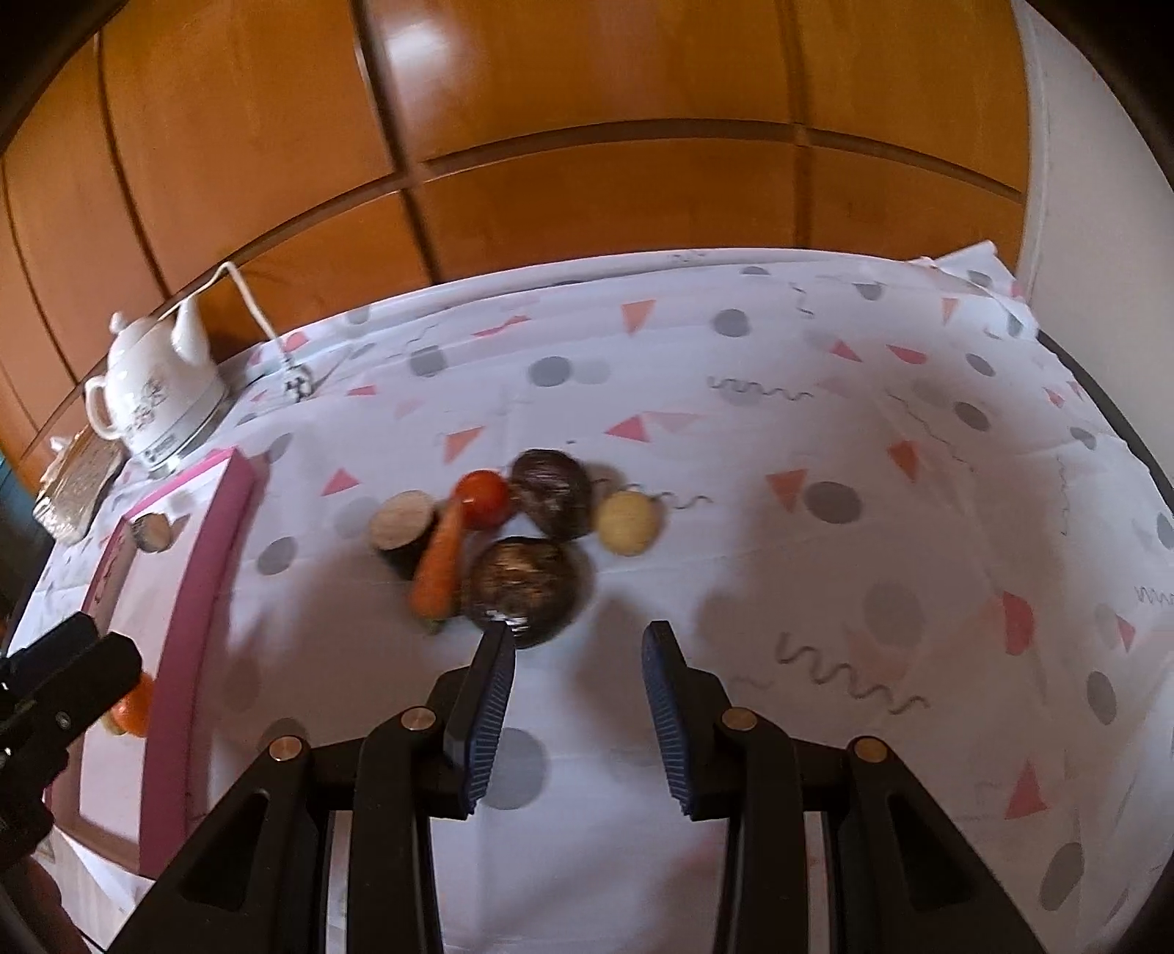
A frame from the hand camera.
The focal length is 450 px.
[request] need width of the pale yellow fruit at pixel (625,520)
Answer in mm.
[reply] Approximately 29 mm.
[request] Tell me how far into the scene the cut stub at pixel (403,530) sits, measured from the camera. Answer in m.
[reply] Approximately 0.192 m.
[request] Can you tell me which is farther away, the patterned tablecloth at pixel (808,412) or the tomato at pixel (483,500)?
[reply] The patterned tablecloth.
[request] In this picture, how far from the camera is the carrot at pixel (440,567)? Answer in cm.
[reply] Approximately 18.0 cm.
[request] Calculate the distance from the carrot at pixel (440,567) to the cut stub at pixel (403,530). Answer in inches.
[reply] Approximately 1.1 in.
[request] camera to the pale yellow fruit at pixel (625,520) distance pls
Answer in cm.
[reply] Approximately 18.7 cm.
